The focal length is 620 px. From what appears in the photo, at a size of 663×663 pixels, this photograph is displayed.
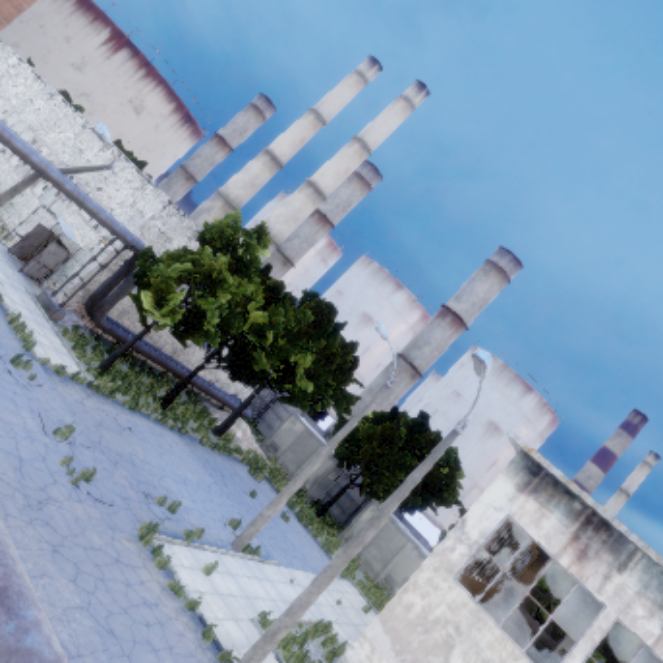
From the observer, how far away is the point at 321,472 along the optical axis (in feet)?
143

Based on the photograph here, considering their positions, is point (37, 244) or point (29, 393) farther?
point (37, 244)

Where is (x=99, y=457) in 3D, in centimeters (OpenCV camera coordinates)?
(-760, 406, 2214)

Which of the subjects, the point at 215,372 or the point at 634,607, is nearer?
the point at 634,607

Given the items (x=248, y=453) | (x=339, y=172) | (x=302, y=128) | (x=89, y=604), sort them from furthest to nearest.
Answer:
(x=302, y=128) > (x=339, y=172) > (x=248, y=453) > (x=89, y=604)

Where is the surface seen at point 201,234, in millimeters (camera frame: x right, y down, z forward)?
(-5955, -4698, 29726)

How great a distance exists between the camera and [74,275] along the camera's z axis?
31.7 meters

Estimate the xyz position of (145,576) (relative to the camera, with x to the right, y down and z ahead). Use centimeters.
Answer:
(-487, 650, 1797)

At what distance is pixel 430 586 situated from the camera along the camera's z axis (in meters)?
19.9

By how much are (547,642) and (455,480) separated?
542 inches

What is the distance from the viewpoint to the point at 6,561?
3.64 metres

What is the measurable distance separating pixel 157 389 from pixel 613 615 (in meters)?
25.0

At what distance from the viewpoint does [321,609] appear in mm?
27426

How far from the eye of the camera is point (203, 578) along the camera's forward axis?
818 inches

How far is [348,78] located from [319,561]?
4656 centimetres

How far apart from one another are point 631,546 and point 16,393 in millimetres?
19578

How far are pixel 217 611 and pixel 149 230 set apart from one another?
2084 cm

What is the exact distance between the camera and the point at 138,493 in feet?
72.7

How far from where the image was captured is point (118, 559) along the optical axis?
17606mm

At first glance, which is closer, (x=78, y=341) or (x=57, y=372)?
(x=57, y=372)

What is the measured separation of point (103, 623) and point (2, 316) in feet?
50.6

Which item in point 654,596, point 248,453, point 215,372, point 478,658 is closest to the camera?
point 654,596

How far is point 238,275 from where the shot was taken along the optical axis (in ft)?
99.0
